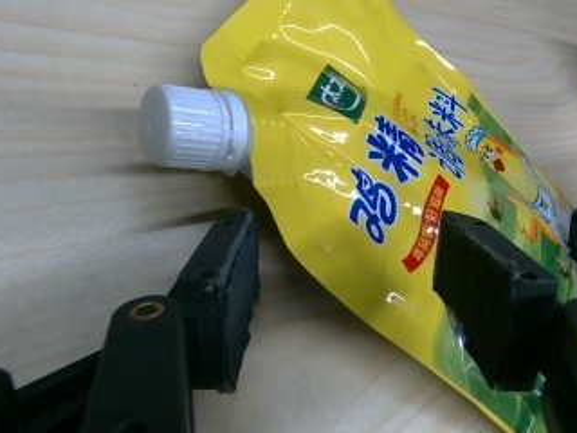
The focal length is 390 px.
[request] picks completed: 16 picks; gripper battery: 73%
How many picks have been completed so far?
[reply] So far, 16 picks have been completed.
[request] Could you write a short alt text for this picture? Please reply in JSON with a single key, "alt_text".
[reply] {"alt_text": "A black two-fingered gripper beside a yellow package with Chinese lettering on a pale wood-grain surface"}
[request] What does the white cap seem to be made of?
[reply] It seems to be made of plastic.
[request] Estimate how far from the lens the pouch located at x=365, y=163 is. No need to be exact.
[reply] The distance from the camera to the pouch located at x=365, y=163 is 112 millimetres.
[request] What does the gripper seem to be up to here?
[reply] Reaching to grasp a yellow pouch
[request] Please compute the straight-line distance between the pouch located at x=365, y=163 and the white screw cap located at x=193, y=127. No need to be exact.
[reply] Measured point to point, the pouch located at x=365, y=163 and the white screw cap located at x=193, y=127 are 48 millimetres apart.
